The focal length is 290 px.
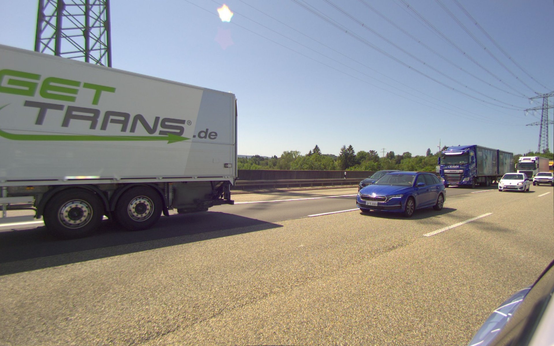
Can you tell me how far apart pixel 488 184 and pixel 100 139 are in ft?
114

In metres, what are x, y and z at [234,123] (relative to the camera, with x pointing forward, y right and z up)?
(8.62, -1.16, 1.34)

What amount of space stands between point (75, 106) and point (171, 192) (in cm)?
292

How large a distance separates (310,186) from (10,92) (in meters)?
19.6

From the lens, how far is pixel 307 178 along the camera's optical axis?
931 inches

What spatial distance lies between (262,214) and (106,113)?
5.24 m

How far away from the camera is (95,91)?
6.22 m

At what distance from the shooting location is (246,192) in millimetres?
17614

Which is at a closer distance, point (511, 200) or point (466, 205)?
point (466, 205)

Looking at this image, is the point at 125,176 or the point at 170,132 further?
the point at 170,132

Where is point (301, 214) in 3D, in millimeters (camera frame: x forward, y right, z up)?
(9531, 936, -1431)

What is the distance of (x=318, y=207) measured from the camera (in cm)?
1127

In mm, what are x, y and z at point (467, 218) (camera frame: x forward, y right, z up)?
(8975, 6077, -1489)

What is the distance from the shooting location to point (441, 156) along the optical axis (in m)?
27.6

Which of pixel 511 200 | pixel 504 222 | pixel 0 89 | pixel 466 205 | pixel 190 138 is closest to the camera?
pixel 0 89

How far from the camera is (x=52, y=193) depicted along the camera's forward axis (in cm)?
615

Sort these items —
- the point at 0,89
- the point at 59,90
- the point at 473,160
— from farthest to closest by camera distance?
the point at 473,160, the point at 59,90, the point at 0,89

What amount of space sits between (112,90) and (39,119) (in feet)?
4.88

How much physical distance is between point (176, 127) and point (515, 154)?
44.8 metres

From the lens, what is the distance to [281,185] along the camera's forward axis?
71.7ft

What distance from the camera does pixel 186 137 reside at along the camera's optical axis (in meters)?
7.59

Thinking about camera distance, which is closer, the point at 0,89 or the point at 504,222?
the point at 0,89

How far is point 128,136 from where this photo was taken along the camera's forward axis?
661cm
